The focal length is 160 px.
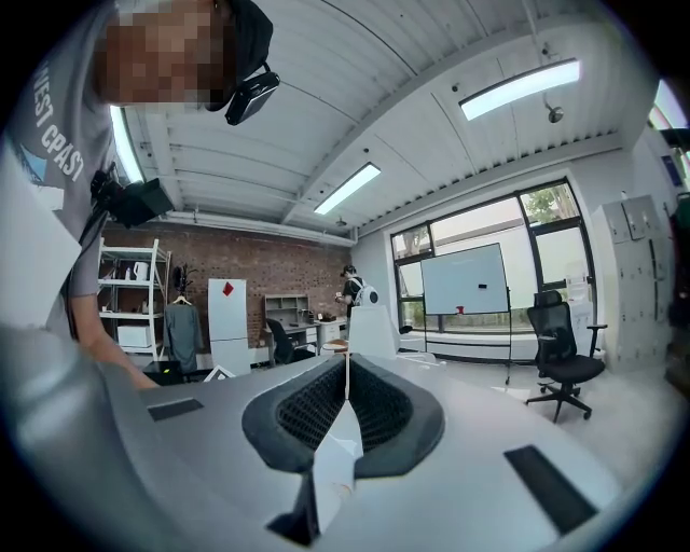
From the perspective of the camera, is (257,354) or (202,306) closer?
(202,306)

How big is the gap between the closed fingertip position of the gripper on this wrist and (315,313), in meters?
3.512

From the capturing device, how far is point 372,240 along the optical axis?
150.69 inches

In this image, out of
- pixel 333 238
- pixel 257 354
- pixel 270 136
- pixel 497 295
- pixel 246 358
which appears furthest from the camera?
pixel 333 238

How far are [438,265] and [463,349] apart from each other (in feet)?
4.728

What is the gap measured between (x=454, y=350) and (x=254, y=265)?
382.1cm

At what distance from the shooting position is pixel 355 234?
3.981m

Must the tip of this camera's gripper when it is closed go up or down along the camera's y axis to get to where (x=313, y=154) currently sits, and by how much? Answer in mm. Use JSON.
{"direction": "up", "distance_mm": 1522}

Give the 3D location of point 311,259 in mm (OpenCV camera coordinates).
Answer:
(-801, -348, 3621)

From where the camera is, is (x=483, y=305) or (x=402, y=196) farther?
(x=402, y=196)

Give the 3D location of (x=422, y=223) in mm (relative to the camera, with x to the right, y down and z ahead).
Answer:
(1570, -1061, 3133)

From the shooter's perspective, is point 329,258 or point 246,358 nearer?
point 246,358

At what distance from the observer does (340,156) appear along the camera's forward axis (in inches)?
61.34

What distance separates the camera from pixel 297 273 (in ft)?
10.986

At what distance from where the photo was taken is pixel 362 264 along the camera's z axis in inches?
159.88

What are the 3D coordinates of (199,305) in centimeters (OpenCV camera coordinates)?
(-238.4, 50.5, 210.5)

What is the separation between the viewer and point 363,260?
4029 mm

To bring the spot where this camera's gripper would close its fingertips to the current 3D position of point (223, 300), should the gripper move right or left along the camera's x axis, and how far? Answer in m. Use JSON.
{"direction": "left", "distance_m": 1.676}

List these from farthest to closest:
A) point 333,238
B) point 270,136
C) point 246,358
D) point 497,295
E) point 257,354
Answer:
point 333,238, point 257,354, point 246,358, point 497,295, point 270,136

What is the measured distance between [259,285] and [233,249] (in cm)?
80.9

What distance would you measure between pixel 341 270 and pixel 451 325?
2756mm

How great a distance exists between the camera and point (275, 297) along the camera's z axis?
288.6cm

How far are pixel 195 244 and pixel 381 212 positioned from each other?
359.5 centimetres

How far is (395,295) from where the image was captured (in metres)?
3.504

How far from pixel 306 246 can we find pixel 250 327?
6.679 feet

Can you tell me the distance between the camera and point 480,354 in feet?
6.409

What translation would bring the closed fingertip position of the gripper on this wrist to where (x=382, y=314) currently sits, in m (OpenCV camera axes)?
(0.115, 0.067, 0.372)
